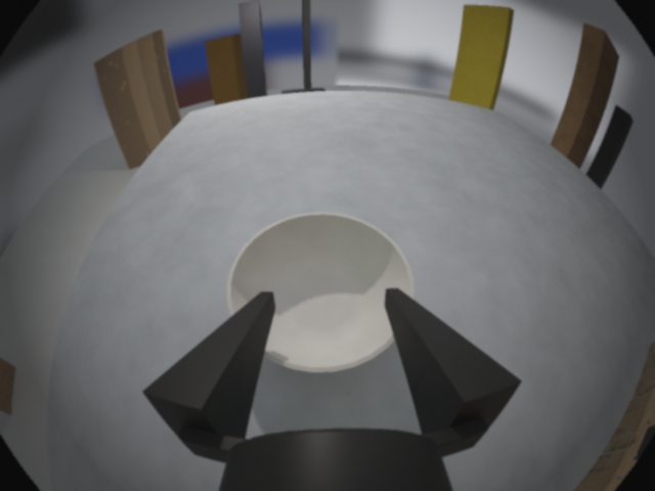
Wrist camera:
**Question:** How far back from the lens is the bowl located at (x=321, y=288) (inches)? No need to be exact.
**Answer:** 8 inches

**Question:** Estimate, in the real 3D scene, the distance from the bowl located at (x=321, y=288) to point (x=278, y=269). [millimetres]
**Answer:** 42 millimetres

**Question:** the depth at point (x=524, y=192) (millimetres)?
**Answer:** 332 millimetres

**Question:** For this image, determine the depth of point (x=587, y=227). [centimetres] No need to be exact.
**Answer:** 28 centimetres

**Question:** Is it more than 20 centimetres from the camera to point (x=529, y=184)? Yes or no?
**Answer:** Yes

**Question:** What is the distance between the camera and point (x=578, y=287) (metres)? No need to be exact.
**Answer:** 0.19 metres

